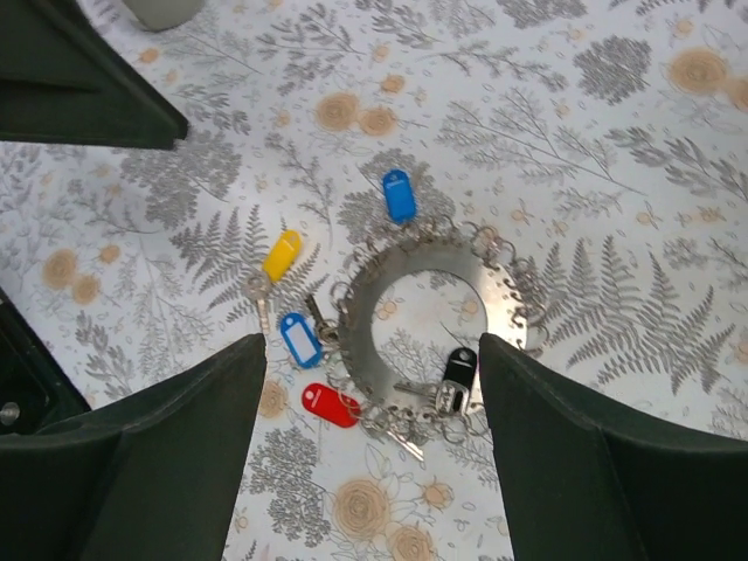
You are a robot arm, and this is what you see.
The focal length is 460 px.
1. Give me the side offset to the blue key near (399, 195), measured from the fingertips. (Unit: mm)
Right 20 mm.
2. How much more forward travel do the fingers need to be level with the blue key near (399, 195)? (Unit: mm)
About 212 mm.
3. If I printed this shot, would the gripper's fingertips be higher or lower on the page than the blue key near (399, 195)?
Lower.
